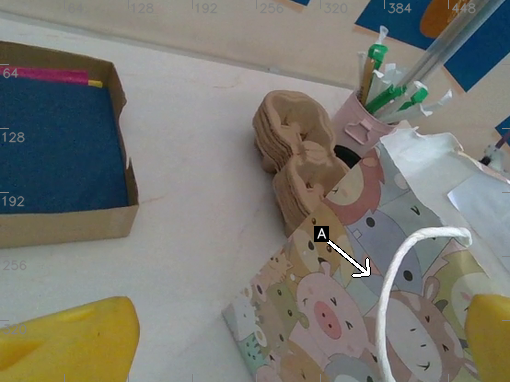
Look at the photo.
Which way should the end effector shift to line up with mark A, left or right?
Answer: right
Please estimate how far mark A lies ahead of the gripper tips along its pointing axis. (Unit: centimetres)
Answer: 10.2 cm
